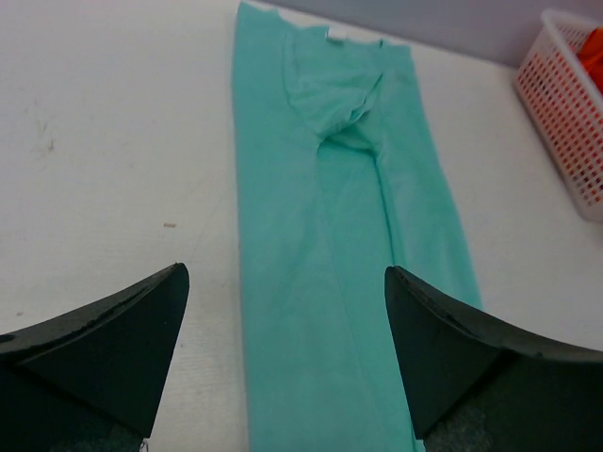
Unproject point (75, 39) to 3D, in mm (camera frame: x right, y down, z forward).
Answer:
(-230, -197, 377)

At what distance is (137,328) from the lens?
0.103 meters

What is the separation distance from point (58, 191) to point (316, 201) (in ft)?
0.749

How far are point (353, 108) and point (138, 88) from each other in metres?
0.233

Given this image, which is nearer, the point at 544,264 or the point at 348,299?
the point at 348,299

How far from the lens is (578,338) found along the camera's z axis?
0.415 m

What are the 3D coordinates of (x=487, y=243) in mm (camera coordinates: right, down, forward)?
(223, 16, 436)

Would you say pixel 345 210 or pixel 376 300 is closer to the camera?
pixel 376 300

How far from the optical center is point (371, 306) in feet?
1.136

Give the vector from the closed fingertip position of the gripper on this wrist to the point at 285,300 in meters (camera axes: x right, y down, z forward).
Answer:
(-0.007, 0.043, 0.168)

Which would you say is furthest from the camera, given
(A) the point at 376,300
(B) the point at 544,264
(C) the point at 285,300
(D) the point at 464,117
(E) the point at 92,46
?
(D) the point at 464,117

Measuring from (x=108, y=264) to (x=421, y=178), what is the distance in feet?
1.136

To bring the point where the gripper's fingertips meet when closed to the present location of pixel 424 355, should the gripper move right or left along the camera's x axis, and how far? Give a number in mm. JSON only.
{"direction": "right", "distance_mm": 40}

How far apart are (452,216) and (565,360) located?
1.339 ft

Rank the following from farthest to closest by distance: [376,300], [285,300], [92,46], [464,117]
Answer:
[464,117] > [92,46] > [376,300] > [285,300]

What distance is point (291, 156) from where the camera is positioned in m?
0.394

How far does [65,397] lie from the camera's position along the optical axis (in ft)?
0.238

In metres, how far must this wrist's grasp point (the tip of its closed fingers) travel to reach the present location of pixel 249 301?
0.170

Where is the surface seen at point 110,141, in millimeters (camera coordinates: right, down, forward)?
(-174, -82, 339)

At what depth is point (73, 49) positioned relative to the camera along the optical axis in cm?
37.0

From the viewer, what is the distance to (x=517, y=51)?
628mm

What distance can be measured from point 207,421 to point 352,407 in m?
0.111

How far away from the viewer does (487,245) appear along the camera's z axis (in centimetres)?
43.5

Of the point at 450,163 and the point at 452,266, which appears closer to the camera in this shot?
the point at 452,266

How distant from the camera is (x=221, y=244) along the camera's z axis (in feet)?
1.080

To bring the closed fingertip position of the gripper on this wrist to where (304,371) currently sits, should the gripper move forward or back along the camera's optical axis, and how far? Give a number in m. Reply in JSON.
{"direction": "forward", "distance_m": 0.146}

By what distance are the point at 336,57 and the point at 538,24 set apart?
358 millimetres
